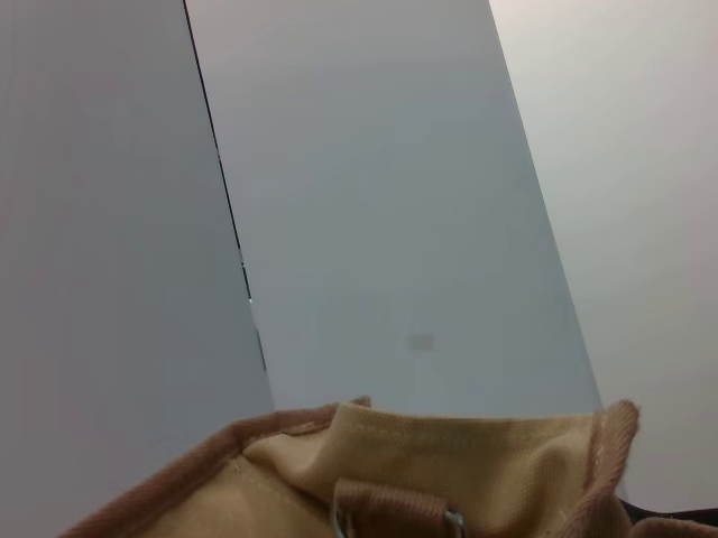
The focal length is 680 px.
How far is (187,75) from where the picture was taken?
0.80m

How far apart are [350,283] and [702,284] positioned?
1.291ft

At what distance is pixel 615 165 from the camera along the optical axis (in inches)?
33.04

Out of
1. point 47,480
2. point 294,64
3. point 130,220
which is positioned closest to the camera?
point 47,480

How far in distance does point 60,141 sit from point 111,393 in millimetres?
233

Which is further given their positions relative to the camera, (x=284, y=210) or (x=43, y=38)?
(x=284, y=210)

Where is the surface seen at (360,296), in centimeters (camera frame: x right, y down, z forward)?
(1.1, 2.9, 81.6)

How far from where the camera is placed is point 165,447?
2.102ft

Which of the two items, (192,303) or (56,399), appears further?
(192,303)

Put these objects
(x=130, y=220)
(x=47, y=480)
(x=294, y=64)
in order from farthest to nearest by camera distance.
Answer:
(x=294, y=64) > (x=130, y=220) > (x=47, y=480)

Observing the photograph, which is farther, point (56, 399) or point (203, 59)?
point (203, 59)

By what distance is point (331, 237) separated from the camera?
0.82 m

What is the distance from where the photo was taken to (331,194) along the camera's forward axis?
2.710 feet

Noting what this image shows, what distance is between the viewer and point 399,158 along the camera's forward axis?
861mm

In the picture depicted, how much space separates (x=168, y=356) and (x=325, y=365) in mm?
194

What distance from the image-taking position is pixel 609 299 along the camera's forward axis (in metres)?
0.86

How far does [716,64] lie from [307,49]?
18.05 inches

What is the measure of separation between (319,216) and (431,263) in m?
0.15

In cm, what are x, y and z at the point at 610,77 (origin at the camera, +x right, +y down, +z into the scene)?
(31.3, -23.5, 83.4)

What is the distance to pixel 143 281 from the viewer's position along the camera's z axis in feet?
2.18

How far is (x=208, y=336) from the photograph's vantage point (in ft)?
2.37

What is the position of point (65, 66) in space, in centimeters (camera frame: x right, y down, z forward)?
(-27.0, -19.4, 65.2)

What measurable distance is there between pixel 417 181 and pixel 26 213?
1.513ft
